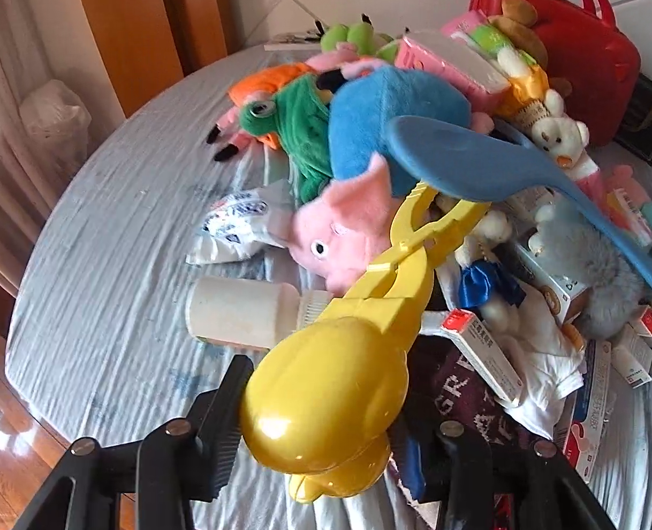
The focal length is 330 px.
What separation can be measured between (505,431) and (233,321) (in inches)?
7.13

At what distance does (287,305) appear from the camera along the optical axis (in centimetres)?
20.4

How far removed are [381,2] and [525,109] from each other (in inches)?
26.18

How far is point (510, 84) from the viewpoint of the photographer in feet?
0.65

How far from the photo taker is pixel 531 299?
178 millimetres

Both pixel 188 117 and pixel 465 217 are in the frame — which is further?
pixel 188 117

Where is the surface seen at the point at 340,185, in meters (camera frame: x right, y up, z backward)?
(0.009, 0.047, -0.190)

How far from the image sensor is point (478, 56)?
20.9cm

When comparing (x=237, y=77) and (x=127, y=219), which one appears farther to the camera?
(x=237, y=77)

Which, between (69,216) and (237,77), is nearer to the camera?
(69,216)

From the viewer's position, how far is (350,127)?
19.2 centimetres

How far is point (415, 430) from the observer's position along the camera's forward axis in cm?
7.5

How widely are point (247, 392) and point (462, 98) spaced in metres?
0.21

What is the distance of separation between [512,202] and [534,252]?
0.04 metres

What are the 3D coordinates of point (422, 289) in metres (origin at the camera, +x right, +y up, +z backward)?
(0.033, -0.008, -0.109)

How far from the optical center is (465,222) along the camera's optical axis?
131 millimetres

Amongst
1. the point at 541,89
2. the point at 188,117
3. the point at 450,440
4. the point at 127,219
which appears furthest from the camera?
the point at 188,117

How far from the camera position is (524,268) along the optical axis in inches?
7.67

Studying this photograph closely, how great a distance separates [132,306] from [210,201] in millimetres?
134

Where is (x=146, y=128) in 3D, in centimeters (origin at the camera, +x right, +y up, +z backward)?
(-27.6, 21.6, -42.7)

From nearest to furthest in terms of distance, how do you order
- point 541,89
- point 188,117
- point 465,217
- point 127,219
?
point 465,217 → point 541,89 → point 127,219 → point 188,117

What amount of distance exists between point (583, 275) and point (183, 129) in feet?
1.59

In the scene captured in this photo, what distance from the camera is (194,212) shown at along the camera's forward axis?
316 mm
